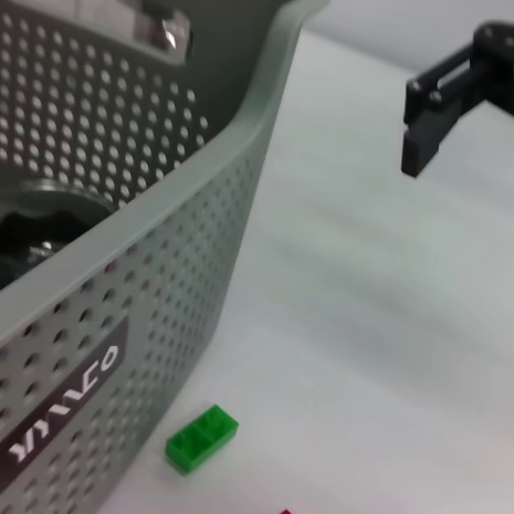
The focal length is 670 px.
Length of the green block (longest side)? 3.5 cm.
I'd like to know the width of the green block. 1.8 cm.
Let me know the depth of the green block. 30.5 cm.
